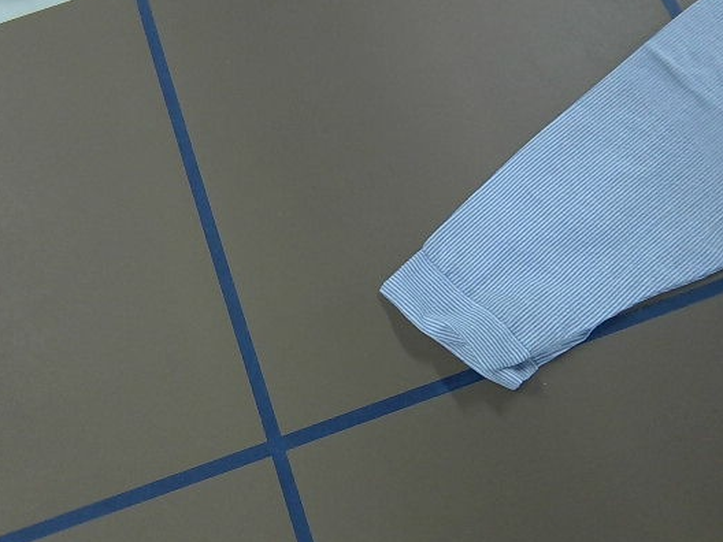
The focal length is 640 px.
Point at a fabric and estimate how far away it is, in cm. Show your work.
Location: (645, 190)
Endpoints: (571, 107), (711, 273)
Size in the image = √((711 - 571)² + (273 - 107)²) = 217 px
Actual size ≈ 15.7 cm
Distance = focal length × actual size / size in the image = 640 × 15.7 / 217 = 46.3 cm
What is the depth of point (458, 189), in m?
0.475
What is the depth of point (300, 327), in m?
0.451
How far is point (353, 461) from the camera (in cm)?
42.5
